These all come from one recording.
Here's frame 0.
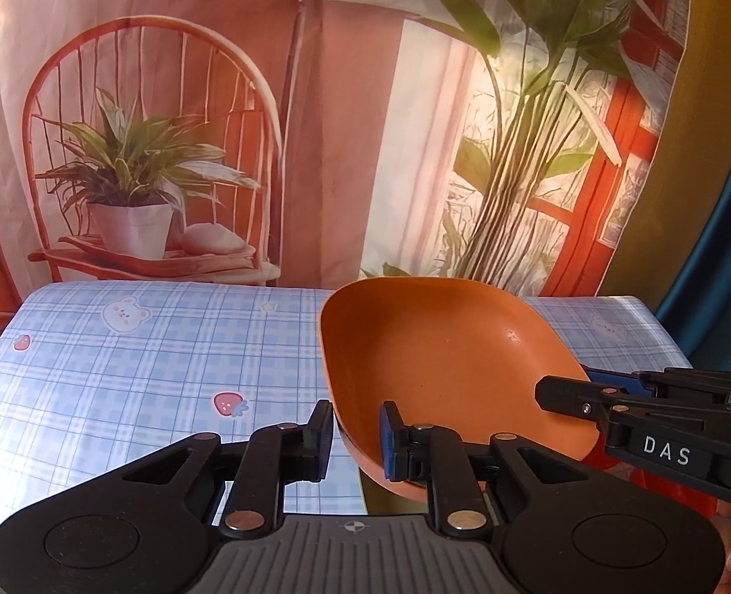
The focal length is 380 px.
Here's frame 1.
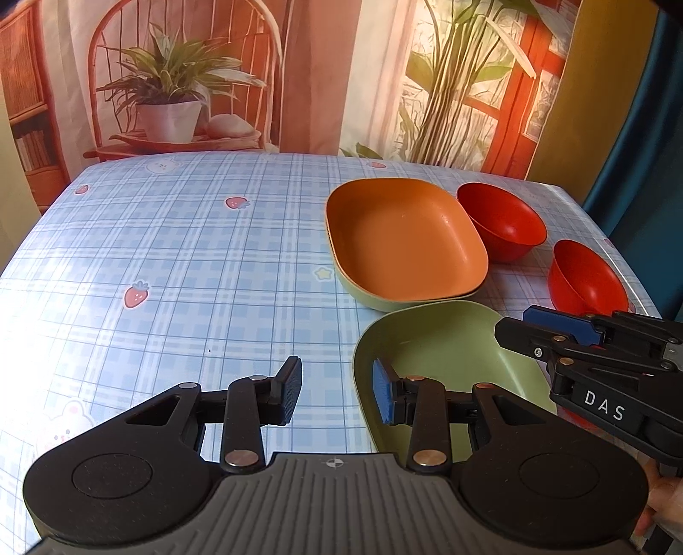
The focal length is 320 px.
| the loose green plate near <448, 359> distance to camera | 221 millimetres |
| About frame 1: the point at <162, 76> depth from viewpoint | 389 millimetres |
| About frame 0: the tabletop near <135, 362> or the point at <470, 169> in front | The tabletop near <135, 362> |
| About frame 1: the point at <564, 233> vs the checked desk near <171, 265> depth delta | 122 millimetres |
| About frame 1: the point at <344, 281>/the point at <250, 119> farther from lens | The point at <250, 119> |
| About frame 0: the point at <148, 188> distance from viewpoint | 389 millimetres |
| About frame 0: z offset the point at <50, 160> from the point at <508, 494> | 266 millimetres |
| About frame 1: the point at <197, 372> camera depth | 197 millimetres |
